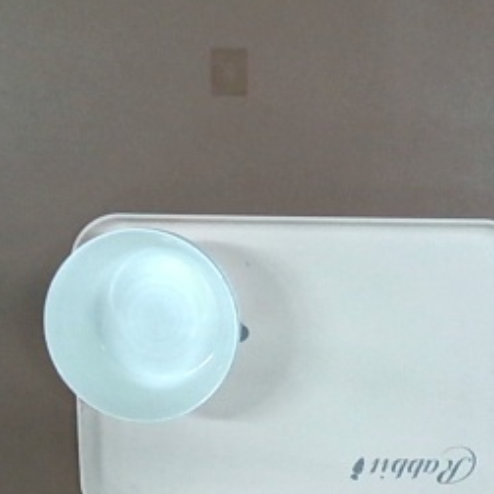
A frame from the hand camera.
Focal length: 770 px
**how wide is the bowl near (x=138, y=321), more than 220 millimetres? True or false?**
False

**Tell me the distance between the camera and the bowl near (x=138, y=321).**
Around 503 millimetres

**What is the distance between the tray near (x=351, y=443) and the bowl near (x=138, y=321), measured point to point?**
Around 167 millimetres

